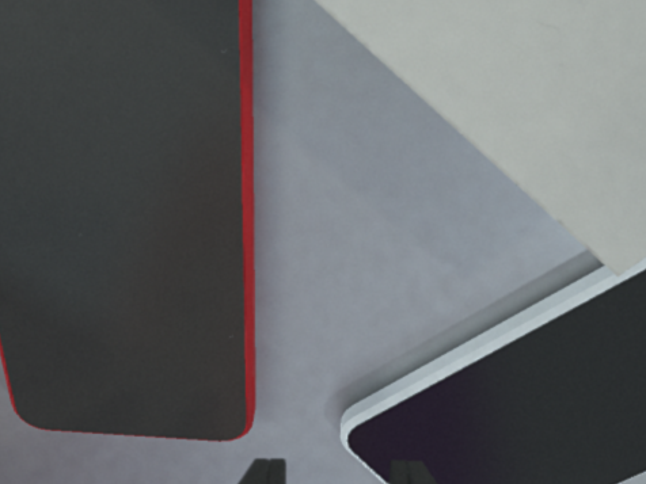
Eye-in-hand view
the phone @ (103, 160) depth: 19.6 cm
the spot at (194, 147) observed depth: 19.3 cm
depth to the spot at (130, 195): 20.1 cm
depth reading for the spot at (464, 18): 12.7 cm
